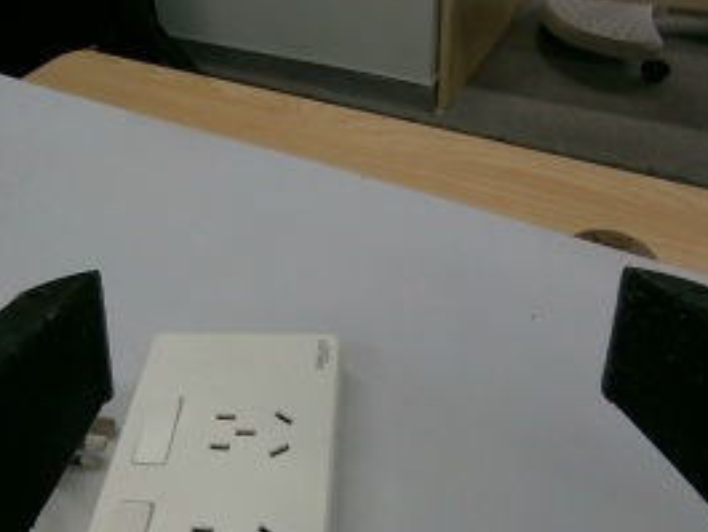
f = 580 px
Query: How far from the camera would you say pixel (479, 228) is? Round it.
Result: Somewhere near 33 cm.
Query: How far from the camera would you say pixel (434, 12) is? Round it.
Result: Somewhere near 137 cm.
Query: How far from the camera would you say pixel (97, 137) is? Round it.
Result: Somewhere near 42 cm.
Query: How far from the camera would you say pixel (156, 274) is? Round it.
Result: Somewhere near 32 cm.
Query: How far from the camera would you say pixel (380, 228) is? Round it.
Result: Somewhere near 34 cm.
